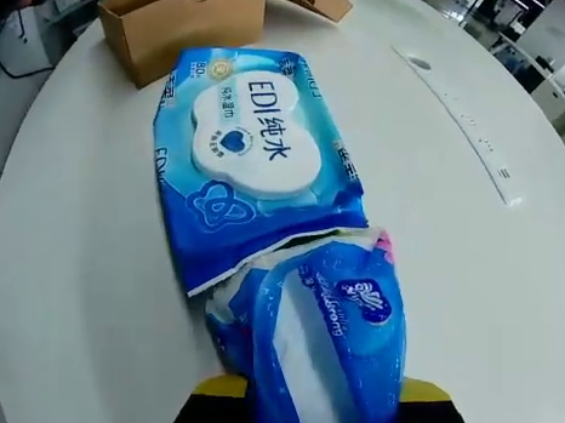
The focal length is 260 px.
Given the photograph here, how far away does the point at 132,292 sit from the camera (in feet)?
0.434

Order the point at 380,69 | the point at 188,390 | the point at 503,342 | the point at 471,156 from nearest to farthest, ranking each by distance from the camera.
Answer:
the point at 188,390, the point at 503,342, the point at 471,156, the point at 380,69

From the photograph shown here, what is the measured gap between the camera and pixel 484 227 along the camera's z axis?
0.183 meters

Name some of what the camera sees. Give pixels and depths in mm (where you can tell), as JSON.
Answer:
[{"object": "white table", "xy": [504, 308], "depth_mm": 148}, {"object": "brown box", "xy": [177, 17]}, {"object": "wipes pack", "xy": [250, 163], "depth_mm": 137}, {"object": "long white strip", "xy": [462, 126], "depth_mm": 248}, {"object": "tissue pack", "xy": [329, 381], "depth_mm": 68}]

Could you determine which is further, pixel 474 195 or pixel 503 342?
pixel 474 195

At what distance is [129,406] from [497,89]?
733 millimetres

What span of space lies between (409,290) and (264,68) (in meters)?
0.200

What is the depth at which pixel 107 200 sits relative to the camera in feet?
0.519

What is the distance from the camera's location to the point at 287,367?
71 mm

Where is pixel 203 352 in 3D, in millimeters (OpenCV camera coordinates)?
(-47, 75, 122)

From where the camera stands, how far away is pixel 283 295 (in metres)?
0.082

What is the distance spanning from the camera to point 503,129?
11.04 inches

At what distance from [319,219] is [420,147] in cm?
15.7

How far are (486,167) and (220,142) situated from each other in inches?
10.88

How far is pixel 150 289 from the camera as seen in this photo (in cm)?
13.5

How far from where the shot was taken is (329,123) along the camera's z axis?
0.522 feet

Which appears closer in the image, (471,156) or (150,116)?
(150,116)

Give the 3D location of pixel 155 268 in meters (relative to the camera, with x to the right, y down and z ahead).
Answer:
(-0.079, 0.031, 0.141)
